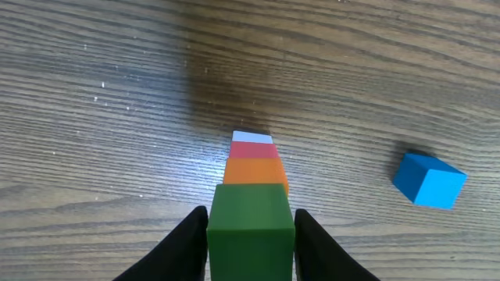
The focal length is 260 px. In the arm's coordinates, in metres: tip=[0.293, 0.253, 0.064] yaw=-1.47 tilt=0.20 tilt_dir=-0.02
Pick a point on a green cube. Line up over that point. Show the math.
Green cube: at (250, 212)
Spot straight below the gripper: (249, 221)
Error right in the picture ≈ 0.000 m
Error up in the picture ≈ 0.013 m
Picture right, in the arm's axes = (cos(yaw), sin(yaw)) = (cos(-1.47), sin(-1.47)) = (0.101, -0.995)
Picture up, in the arm's axes = (-sin(yaw), cos(yaw)) = (0.995, 0.101)
Move = error right · picture right + error up · picture up = 0.000 · (0.101, -0.995) + 0.013 · (0.995, 0.101) = (0.013, 0.001) m
New position = tip + move = (0.293, 0.253) + (0.013, 0.001) = (0.306, 0.254) m
Length of the move = √(0.013² + 0.001²) = 0.013 m
Lined up before the move (within 0.02 m)? 0.013 < 0.02, so yes
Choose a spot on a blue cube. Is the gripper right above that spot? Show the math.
Blue cube: at (429, 181)
Spot straight below the gripper: (249, 221)
Error right in the picture ≈ 0.114 m
Error up in the picture ≈ -0.008 m, after correcting for the viewing angle (in raw pixels, the point is above the landing spot)
Picture right, in the arm's axes = (cos(yaw), sin(yaw)) = (cos(-1.47), sin(-1.47)) = (0.101, -0.995)
Picture up, in the arm's axes = (-sin(yaw), cos(yaw)) = (0.995, 0.101)
Move = error right · picture right + error up · picture up = 0.114 · (0.101, -0.995) + (-0.008) · (0.995, 0.101) = (0.004, -0.114) m
New position = tip + move = (0.293, 0.253) + (0.004, -0.114) = (0.297, 0.139) m
Length of the move = √(0.004² + (-0.114)²) = 0.114 m
Lined up (within 0.02 m)? 0.114 ≥ 0.02, so no
